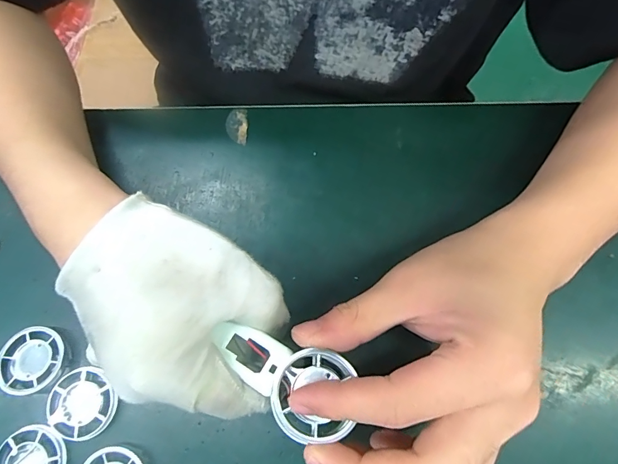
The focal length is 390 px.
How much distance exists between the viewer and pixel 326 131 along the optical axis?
294 millimetres

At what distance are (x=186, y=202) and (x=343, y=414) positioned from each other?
180 mm

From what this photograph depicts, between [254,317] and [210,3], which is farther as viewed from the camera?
[210,3]

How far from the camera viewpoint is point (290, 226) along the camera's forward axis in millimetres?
275

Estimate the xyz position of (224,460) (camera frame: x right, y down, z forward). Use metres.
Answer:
(-0.049, 0.132, 0.223)

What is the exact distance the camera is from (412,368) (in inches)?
6.19

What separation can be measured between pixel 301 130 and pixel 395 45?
0.355 feet

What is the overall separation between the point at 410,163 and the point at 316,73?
13.0cm

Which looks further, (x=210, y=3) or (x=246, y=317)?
(x=210, y=3)

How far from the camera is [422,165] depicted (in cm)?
29.0

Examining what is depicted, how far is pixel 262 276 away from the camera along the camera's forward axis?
179 mm

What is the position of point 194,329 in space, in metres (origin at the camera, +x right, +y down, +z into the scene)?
(-0.048, 0.041, 0.161)

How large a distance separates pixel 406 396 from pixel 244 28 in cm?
30.8

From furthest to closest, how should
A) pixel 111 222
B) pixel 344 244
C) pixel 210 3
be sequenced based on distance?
1. pixel 210 3
2. pixel 344 244
3. pixel 111 222

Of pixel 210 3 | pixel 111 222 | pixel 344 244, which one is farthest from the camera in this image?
pixel 210 3

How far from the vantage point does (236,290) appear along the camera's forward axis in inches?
6.70

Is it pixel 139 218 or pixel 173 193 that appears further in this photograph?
pixel 173 193

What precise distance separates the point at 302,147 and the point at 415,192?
87mm

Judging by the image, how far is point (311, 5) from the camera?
30.7 centimetres

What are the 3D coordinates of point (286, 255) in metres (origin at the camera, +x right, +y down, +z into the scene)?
(-0.016, 0.016, 0.269)

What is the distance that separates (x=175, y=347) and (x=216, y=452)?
10.7 cm

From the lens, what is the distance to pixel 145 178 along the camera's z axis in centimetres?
27.8

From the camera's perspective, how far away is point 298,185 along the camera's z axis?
282 mm
